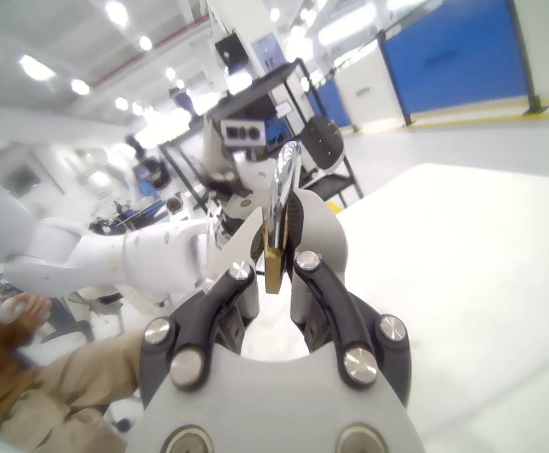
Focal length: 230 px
Prompt: What depth does the camera see the tabletop @ (458, 256) at in meters? Digits only.
Response: 0.30

Prompt: What's the camera depth reading for the surface at (430, 278) in meters? Digits only.
Response: 0.30

Prompt: Work out how far the tabletop @ (458, 256) is from the surface at (430, 278). [meters] Digits only.
Response: 0.05

Prompt: What's the distance to the surface at (357, 115) from the camera position in meters? Digits only.
Response: 3.65

Prompt: Tell me whether the surface at (493, 338) is closer to the camera than the surface at (235, 15). Answer yes or no.
Response: Yes.

Prompt: is the camera less than 8 m away from the surface at (54, 192)
Answer yes or no.
Response: Yes.

Prompt: What's the depth of the surface at (87, 89) in this frame in meters? Digits only.
Response: 4.63

